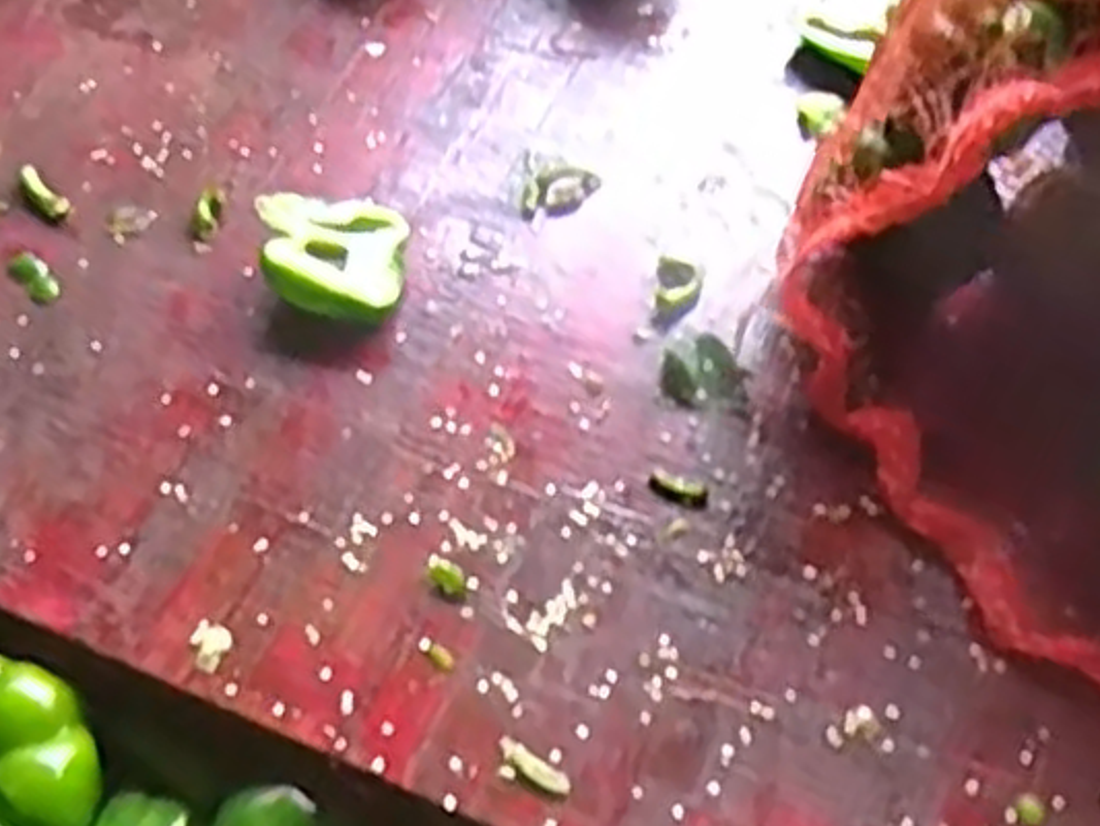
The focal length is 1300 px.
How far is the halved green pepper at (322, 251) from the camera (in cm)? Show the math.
Endpoints: (258, 259), (404, 259)
Real size ≈ 7.6 cm
Size in pixels = 404 - 258 = 146 px
Depth = focal length × real size / size in pixels = 1300 × 7.6 / 146 = 67.7 cm
